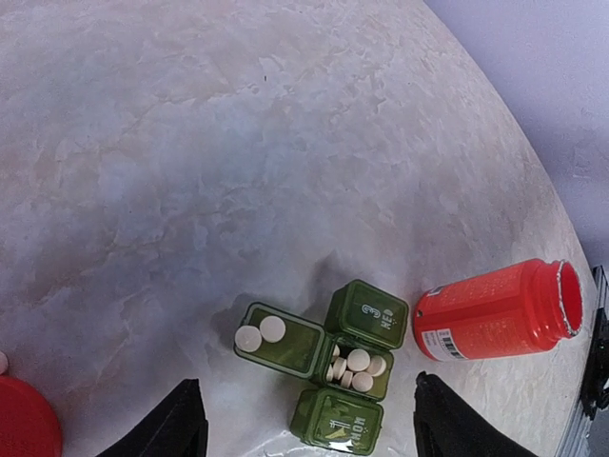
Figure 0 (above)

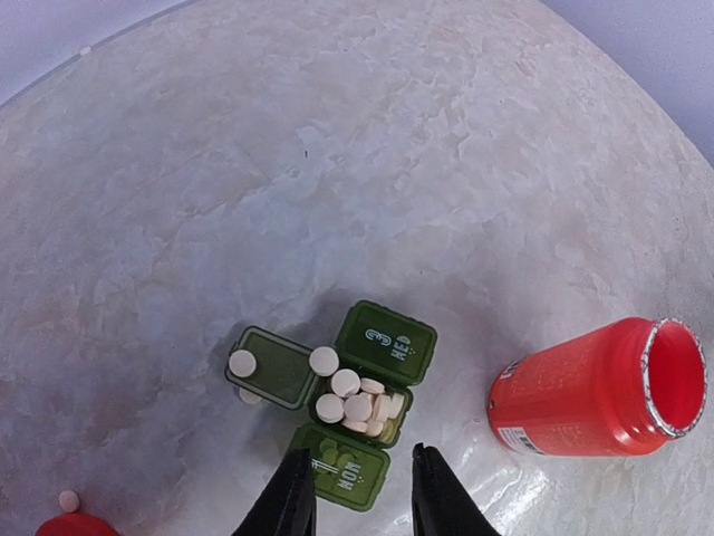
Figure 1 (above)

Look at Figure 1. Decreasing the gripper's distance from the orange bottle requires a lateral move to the right.
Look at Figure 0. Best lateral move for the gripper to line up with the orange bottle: right.
